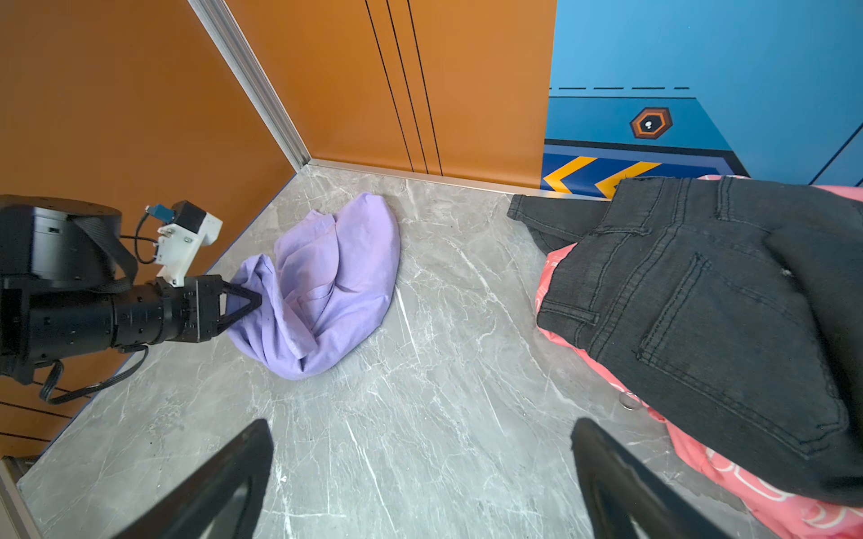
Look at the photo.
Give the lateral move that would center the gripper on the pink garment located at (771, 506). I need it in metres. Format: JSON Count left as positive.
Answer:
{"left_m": -0.268}
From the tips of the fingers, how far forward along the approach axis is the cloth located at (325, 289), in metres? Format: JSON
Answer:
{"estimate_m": 0.312}
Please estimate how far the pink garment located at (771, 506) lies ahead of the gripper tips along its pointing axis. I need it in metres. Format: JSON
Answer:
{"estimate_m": 0.062}
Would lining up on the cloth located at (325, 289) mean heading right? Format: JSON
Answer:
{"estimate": false}
